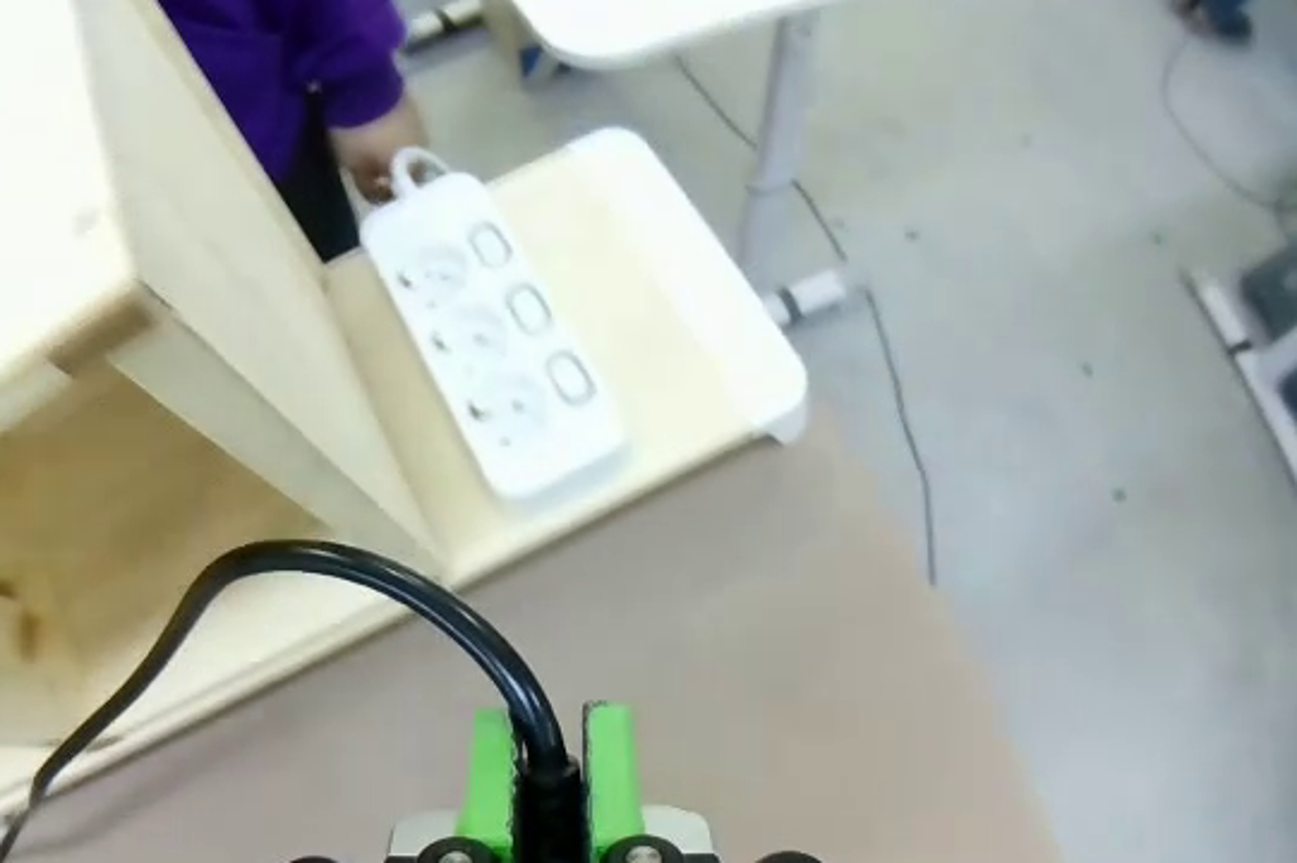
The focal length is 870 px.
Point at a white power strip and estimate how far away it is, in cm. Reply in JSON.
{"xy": [535, 413], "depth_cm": 39.3}
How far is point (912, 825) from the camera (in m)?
0.413
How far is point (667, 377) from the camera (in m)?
0.430
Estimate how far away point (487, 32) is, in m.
1.705
